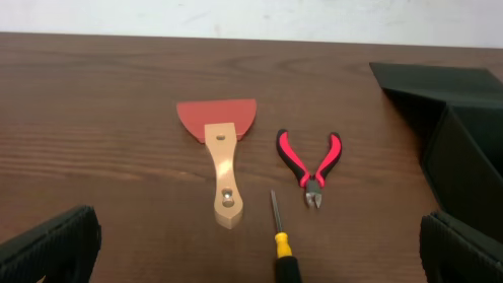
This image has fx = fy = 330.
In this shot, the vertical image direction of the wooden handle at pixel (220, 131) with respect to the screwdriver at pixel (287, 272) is up.
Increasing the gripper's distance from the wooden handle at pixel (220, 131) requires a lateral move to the right.
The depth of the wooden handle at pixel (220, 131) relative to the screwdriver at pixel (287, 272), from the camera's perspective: farther.
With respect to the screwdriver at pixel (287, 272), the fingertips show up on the left side of the frame.
